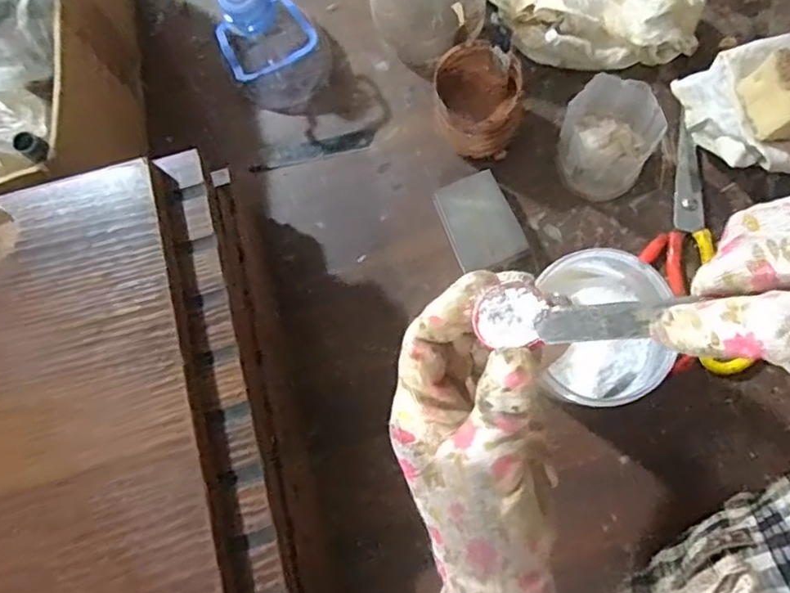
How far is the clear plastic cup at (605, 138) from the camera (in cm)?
47.0
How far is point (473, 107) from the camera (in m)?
0.45
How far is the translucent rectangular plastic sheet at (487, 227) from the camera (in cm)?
47.8
